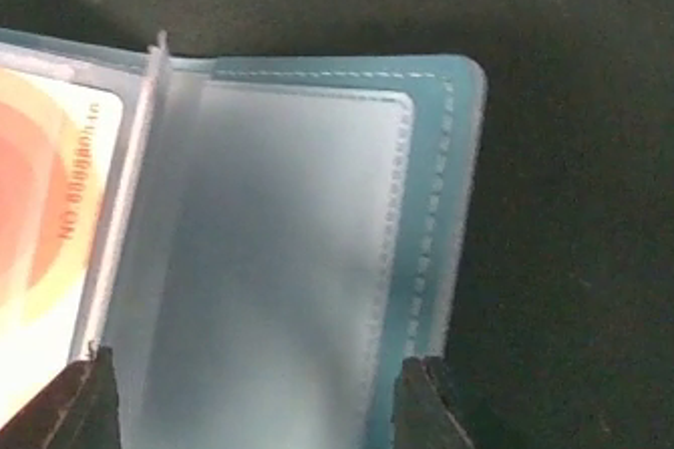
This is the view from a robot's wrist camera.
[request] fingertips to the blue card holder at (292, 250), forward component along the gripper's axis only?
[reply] 2.7cm
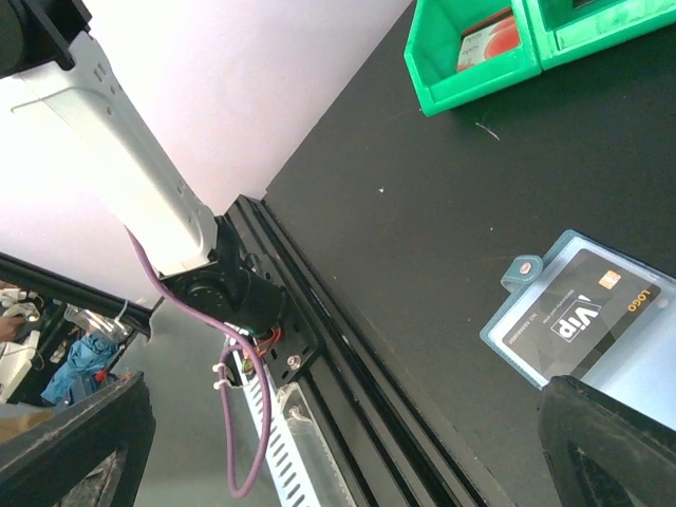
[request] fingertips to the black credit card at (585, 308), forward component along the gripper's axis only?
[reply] 15.3cm
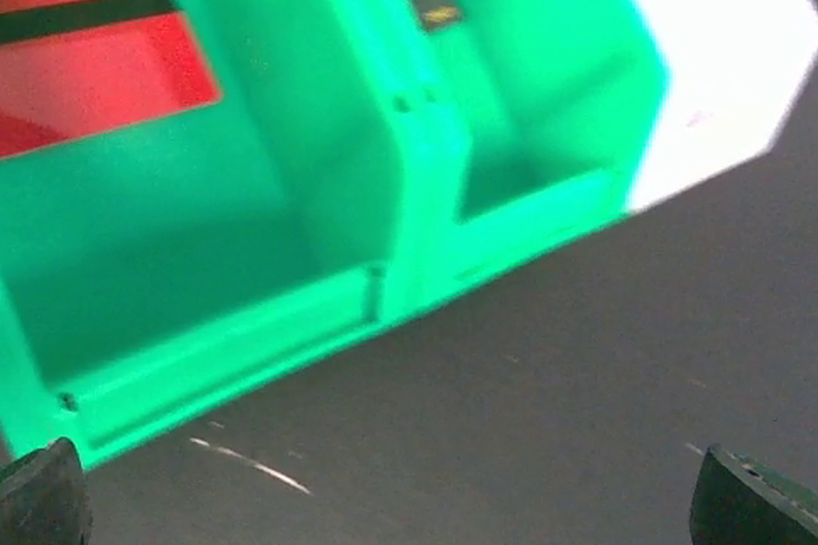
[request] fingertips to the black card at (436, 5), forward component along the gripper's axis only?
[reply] 24.7cm
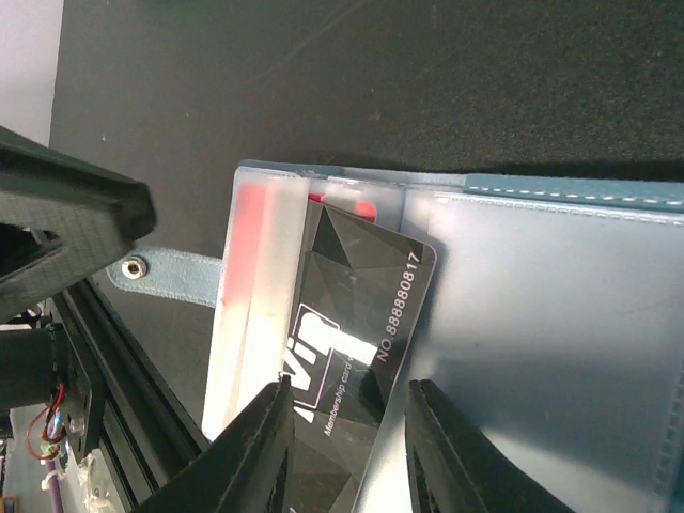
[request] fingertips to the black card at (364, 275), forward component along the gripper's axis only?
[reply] 1.9cm
